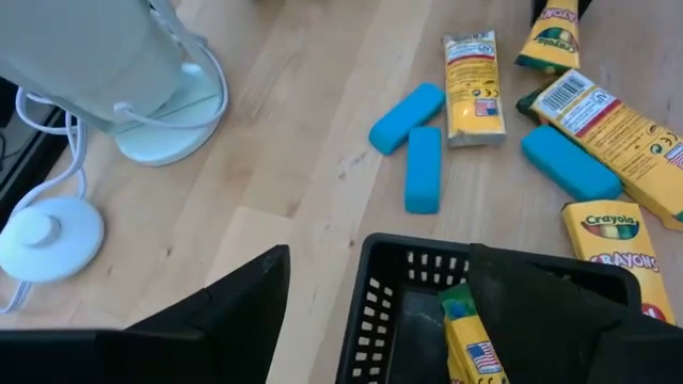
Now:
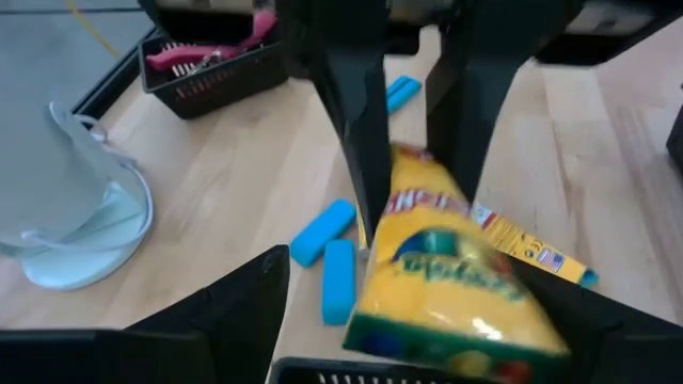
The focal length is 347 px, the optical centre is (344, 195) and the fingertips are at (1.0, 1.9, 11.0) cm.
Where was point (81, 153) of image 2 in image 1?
[159, 22]
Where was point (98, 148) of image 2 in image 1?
[175, 20]
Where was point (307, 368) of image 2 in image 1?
[397, 244]
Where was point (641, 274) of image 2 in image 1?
out of view
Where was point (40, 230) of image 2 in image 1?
[129, 104]
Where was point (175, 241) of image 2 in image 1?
[251, 123]
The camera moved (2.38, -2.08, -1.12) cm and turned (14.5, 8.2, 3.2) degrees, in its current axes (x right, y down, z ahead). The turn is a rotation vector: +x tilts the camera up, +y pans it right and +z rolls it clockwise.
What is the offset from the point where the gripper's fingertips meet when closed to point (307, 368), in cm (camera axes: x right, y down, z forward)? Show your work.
In image 1: (397, 244)
Lens distortion: small
With the camera's turn undone = (397, 244) rotated by (-14.5, -8.2, -3.2) degrees = (354, 336)
Parallax in x = 354 - 307 = 47 px
Pixels from centre = 354 - 344 = 10 px
Depth = (focal length * move right - pixels from centre * move ahead) / parallax = (347 * 2.38 - 10 * (-1.12)) / 47 = (825.86 - (-11.2)) / 47 = 837.06 / 47 = 17.8 cm
Right of the camera = (x - centre x) * depth / focal length = (307 - 344) * 17.8 / 347 = -1.9 cm
Down from the camera = (y - centre y) * depth / focal length = (368 - 195) * 17.8 / 347 = 8.9 cm
Offset = (right, down, depth) - fingertips = (-1.9, 8.9, 17.8) - (1.0, 1.9, 11.0) = (-2.9, 7.0, 6.8) cm
Would closing now pinch that exact spot? no
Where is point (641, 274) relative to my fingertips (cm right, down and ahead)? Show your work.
In image 1: out of view, so can't triangulate
Depth ~ 22.7 cm
Right of the camera ~ 19.8 cm
Down from the camera ~ 5.2 cm
Offset = (right, down, depth) - fingertips = (19.8, 5.2, 22.7) - (1.0, 1.9, 11.0) = (18.8, 3.3, 11.7) cm
Would closing now pinch that exact spot? no
